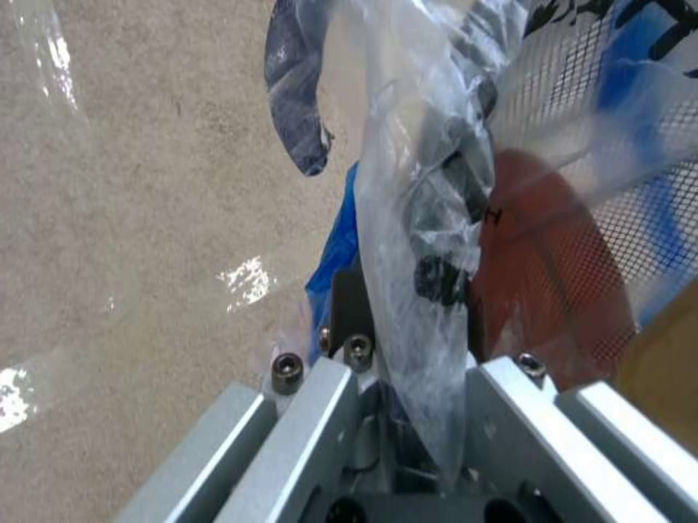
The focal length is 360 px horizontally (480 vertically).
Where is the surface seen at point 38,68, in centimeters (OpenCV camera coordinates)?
(-36.3, -16.9, 41.1)

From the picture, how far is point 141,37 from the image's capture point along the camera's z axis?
1.558ft

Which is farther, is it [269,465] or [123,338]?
[123,338]

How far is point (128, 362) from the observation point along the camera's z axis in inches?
15.06

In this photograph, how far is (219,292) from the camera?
0.443m

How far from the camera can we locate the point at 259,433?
0.080 metres

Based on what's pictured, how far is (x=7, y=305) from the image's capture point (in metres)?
0.349

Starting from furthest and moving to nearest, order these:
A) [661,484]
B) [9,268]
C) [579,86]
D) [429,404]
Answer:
[9,268]
[579,86]
[429,404]
[661,484]

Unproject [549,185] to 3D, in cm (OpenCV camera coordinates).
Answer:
(11.1, -3.1, 19.6)

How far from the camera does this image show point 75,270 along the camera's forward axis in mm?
381

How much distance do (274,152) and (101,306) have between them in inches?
10.48

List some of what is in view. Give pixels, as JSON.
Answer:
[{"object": "red mesh wall", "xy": [553, 277]}]

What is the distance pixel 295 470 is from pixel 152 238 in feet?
1.403

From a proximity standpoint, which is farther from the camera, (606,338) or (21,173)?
(21,173)

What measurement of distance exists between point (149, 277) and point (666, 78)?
458 millimetres

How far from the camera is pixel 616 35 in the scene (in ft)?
0.479

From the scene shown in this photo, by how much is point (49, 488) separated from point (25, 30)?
38.7 cm

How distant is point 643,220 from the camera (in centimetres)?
18.4
